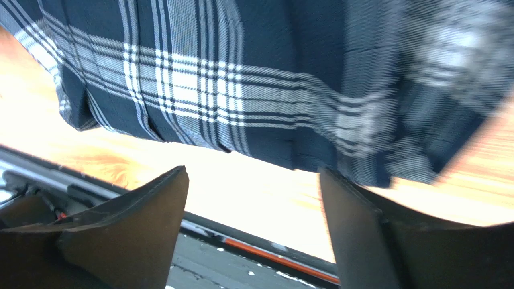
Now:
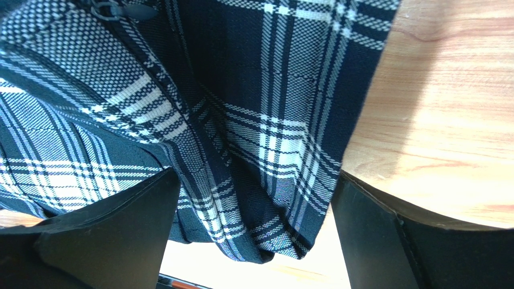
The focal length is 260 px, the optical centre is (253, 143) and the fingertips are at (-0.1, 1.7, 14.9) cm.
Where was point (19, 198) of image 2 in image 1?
[132, 99]
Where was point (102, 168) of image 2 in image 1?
[229, 69]
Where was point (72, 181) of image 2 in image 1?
[193, 81]
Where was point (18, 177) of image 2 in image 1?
[143, 69]
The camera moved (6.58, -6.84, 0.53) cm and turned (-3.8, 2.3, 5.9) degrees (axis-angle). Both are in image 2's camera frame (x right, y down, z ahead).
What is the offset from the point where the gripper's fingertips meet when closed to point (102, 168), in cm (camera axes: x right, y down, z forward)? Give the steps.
Match in image 1: (229, 69)
Lens distortion: small
Corrected for the turn = (229, 69) rotated by (3.8, -2.3, -5.9) degrees = (209, 53)
Shift in y = 53 − 168 = -115 px
Pixels from centre = 53 − 143 = -90 px
Depth = (focal length × move down − pixels from centre × move ahead) / shift = (260 × (-6.84) − (-90) × 0.53) / (-115) = (-1778.4 − (-47.7)) / (-115) = -1730.7 / (-115) = 15.0 cm
Right of the camera = (x − centre x) × depth / focal length = (102 − 253) × 15.0 / 260 = -8.7 cm
Down from the camera = (y − centre y) × depth / focal length = (168 − 143) × 15.0 / 260 = 1.4 cm
From the fingertips = (right, down, depth) − fingertips = (-8.7, 1.4, 15.0) − (-0.1, 1.7, 14.9) = (-8.6, -0.3, 0.1) cm
Between the fingers? no
